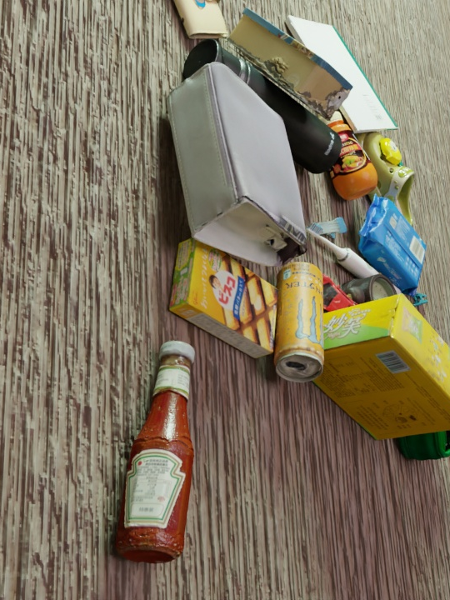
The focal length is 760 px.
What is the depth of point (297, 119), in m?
0.962
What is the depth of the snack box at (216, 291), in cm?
85.3
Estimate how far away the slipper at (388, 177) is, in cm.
124.1
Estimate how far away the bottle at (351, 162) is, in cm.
114.7
